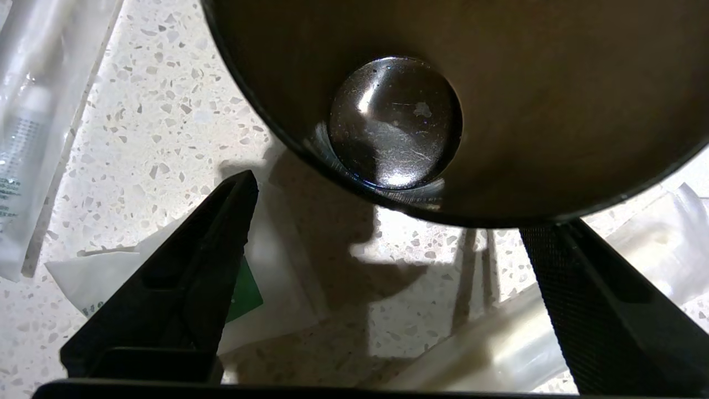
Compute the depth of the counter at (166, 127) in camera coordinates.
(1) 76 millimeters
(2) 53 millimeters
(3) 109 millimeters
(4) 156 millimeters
4

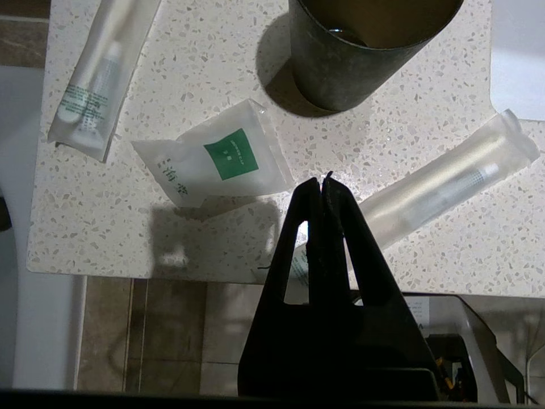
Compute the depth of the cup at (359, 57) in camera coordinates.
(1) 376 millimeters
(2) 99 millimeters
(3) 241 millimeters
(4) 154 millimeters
4

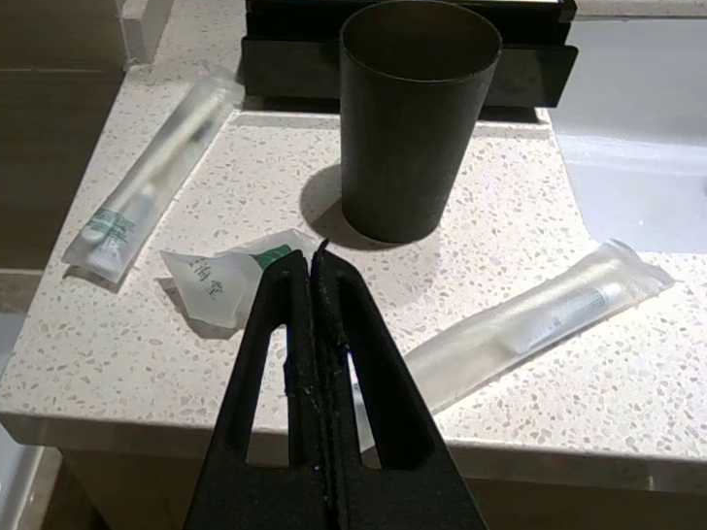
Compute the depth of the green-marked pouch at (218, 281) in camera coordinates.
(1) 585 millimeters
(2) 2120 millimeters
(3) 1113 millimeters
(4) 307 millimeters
4

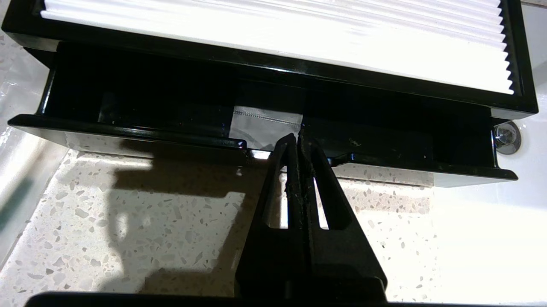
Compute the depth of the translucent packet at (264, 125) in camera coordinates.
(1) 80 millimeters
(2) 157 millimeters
2

